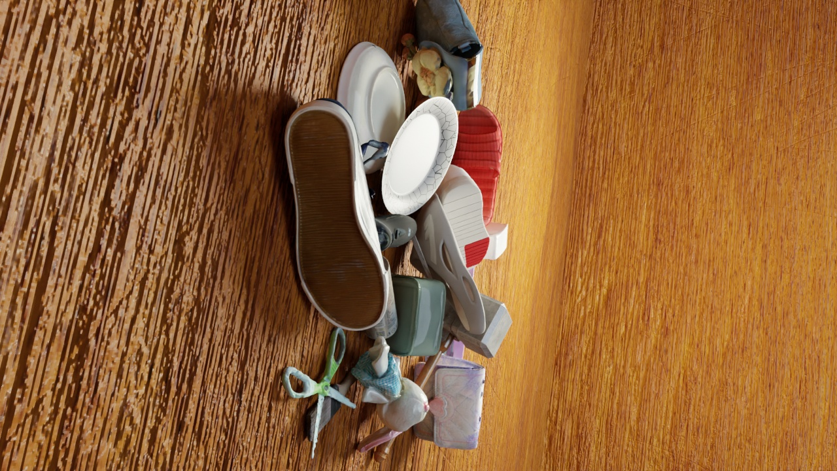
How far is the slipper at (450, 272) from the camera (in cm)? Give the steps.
Edge pixels: (423, 205), (480, 334)
True span across the view ≈ 23.2 cm
Apparent span = √((480 − 423)² + (334 − 205)²) = 141 px
Focal length ≈ 600 px
Depth = focal length × true span / apparent span = 600 × 23.2 / 141 = 98.7 cm
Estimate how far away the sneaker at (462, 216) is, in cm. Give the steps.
Edge pixels: (448, 168), (485, 256)
True span across the view ≈ 18.0 cm
Apparent span = √((485 − 448)² + (256 − 168)²) = 95 px
Depth = focal length × true span / apparent span = 600 × 18.0 / 95 = 113.7 cm
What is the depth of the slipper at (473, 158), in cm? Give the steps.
Edge pixels: (498, 120), (483, 220)
True span across the view ≈ 20.0 cm
Apparent span = √((498 − 483)² + (220 − 120)²) = 101 px
Depth = focal length × true span / apparent span = 600 × 20.0 / 101 = 118.8 cm
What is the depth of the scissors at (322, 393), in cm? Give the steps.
Edge pixels: (338, 328), (311, 457)
True span across the view ≈ 17.1 cm
Apparent span = √((338 − 311)² + (457 − 328)²) = 132 px
Depth = focal length × true span / apparent span = 600 × 17.1 / 132 = 77.7 cm
